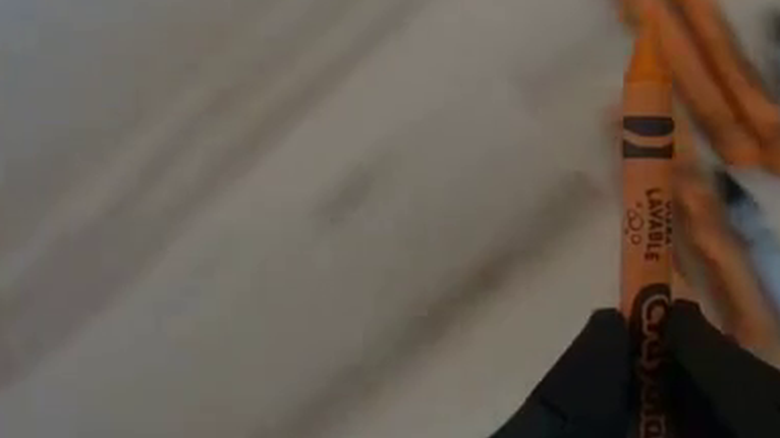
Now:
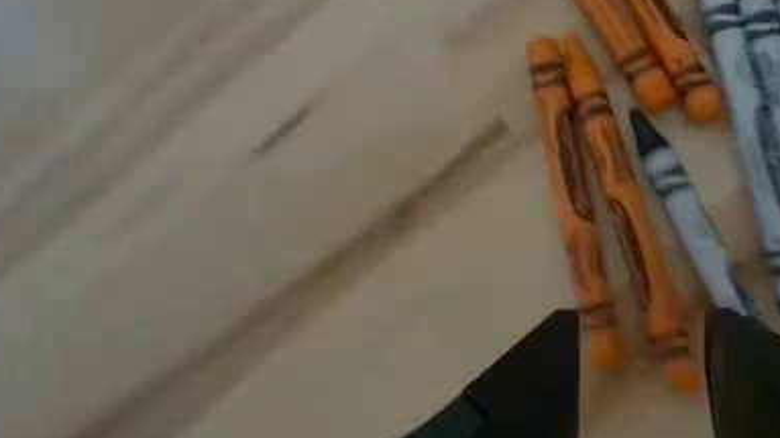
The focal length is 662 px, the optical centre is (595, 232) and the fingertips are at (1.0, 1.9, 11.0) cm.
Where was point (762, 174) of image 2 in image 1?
out of view
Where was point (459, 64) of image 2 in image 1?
[535, 110]
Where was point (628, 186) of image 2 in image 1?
[719, 243]
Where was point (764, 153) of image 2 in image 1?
out of view
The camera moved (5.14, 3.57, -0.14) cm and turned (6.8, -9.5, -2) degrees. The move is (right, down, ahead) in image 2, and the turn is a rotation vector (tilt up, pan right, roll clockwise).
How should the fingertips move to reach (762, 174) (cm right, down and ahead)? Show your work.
In image 1: out of view, so can't triangulate
Estimated depth ≈ 15.8 cm
Right of the camera = (x - centre x) × depth / focal length = (762 - 595) × 15.8 / 662 = 4.0 cm
Down from the camera = (y - centre y) × depth / focal length = (174 - 232) × 15.8 / 662 = -1.4 cm
Offset = (right, down, depth) - fingertips = (4.0, -1.4, 15.8) - (1.0, 1.9, 11.0) = (3.0, -3.3, 4.8) cm
Would closing now pinch that exact spot? no
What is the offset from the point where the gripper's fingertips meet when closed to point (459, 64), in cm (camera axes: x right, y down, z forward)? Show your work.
In image 1: (535, 110)
Lens distortion: small
Without the rotation = (535, 110) rotated by (-6.8, 9.5, 2) degrees = (648, 190)
Shift in x = 648 - 459 = 189 px
Pixels from centre = 648 - 595 = 53 px
Depth = (focal length × move right - pixels from centre × move ahead) / shift = (662 × 5.14 - 53 × (-0.14)) / 189 = (3402.68 - (-7.42)) / 189 = 3410.1 / 189 = 18.0 cm
Right of the camera = (x - centre x) × depth / focal length = (459 - 595) × 18.0 / 662 = -3.7 cm
Down from the camera = (y - centre y) × depth / focal length = (64 - 232) × 18.0 / 662 = -4.6 cm
Offset = (right, down, depth) - fingertips = (-3.7, -4.6, 18.0) - (1.0, 1.9, 11.0) = (-4.7, -6.5, 7.0) cm
Would closing now pinch that exact spot? no
